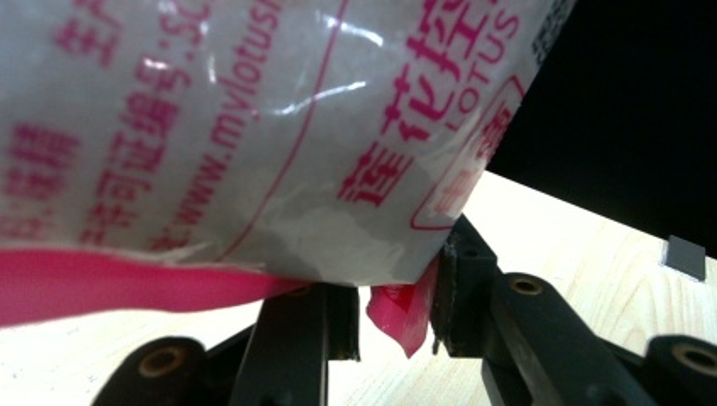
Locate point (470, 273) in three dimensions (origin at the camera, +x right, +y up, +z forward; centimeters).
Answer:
(2.3, -1.4, 7.5)

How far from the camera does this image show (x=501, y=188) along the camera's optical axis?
0.299m

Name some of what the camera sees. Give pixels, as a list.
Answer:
- pouch [403, 313]

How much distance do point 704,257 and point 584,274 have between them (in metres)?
0.100

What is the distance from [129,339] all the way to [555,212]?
278mm

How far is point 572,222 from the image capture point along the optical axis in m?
0.267

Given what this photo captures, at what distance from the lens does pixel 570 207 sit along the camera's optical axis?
286mm

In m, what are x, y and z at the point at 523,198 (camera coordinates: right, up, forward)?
(0.130, 0.003, 0.289)

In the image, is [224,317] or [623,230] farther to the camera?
[623,230]

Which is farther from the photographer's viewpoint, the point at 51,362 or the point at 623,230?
the point at 623,230

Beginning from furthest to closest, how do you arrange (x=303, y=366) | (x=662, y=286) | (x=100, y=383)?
(x=662, y=286) → (x=100, y=383) → (x=303, y=366)

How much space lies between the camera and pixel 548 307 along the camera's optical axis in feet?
0.214

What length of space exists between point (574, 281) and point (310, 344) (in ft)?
0.672

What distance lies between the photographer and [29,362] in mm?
137

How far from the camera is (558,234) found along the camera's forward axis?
0.251 m

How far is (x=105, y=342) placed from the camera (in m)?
0.147

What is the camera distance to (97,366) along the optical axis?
0.455ft

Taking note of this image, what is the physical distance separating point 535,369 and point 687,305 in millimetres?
222
